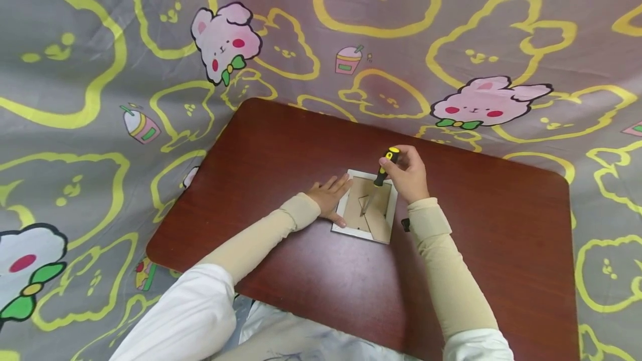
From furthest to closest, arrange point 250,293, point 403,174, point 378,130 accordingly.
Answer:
point 378,130
point 250,293
point 403,174

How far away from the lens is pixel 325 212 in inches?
21.39

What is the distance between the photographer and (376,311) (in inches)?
20.88

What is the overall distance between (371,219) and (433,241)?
19.1 centimetres

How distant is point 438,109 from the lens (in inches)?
22.24

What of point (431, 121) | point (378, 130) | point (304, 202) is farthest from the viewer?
point (378, 130)

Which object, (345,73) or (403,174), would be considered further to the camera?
(345,73)

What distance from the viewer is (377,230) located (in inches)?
22.63

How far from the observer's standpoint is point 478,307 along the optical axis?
0.363 meters

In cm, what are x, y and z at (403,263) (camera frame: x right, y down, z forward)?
(20.0, 22.4, 57.8)

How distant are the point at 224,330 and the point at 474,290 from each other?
38.1 cm

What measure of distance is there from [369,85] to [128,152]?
0.534 metres

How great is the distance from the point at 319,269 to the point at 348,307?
0.109 m

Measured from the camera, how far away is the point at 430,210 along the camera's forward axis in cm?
41.7

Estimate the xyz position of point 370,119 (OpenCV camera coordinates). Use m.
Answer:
(0.146, -0.203, 0.701)

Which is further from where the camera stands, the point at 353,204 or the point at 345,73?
the point at 353,204

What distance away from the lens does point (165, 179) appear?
1.806 ft

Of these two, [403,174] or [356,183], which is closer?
[403,174]

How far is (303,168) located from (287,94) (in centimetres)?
26.0

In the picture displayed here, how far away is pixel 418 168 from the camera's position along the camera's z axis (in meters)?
0.443

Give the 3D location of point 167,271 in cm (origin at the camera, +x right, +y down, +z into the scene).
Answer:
(-42.0, 27.3, 64.4)

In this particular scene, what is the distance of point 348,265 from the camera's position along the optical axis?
573mm

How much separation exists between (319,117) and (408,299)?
2.032ft
